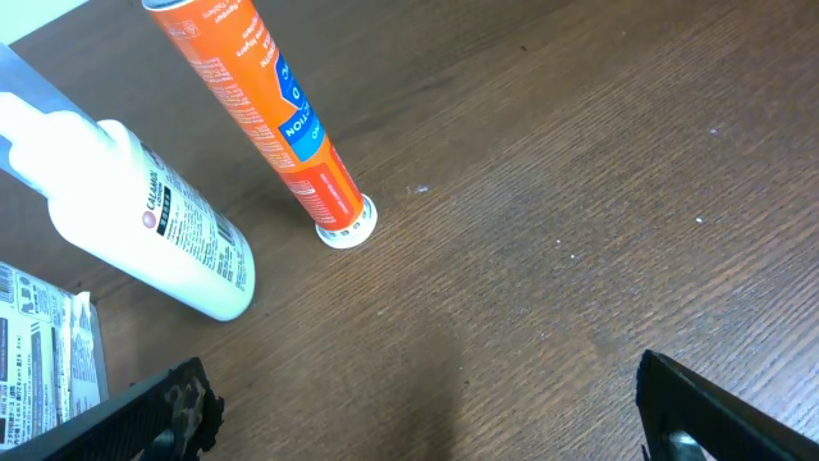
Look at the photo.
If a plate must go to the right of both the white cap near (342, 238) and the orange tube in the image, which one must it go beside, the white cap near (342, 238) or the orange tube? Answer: the white cap
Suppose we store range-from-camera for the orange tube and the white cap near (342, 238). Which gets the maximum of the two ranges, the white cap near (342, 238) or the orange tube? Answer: the white cap
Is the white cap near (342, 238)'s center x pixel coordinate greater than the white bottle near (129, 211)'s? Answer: yes
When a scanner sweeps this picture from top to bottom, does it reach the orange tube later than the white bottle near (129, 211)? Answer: no
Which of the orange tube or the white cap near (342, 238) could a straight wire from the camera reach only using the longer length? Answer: the white cap
